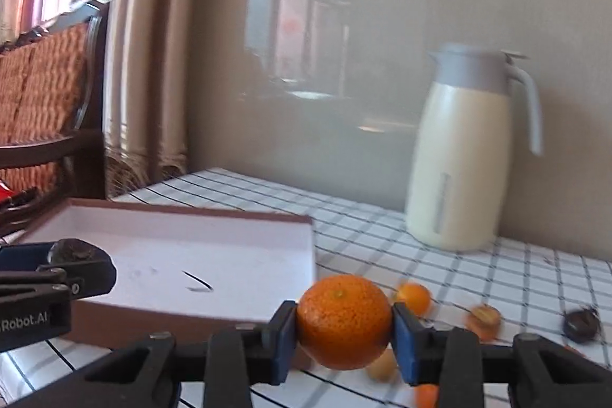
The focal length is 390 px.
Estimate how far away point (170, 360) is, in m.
0.080
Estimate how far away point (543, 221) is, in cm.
58.1
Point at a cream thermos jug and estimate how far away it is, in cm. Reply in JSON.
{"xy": [464, 141], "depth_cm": 47.7}
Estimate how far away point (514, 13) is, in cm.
51.4
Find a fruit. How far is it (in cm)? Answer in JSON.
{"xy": [344, 320], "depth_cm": 12.2}
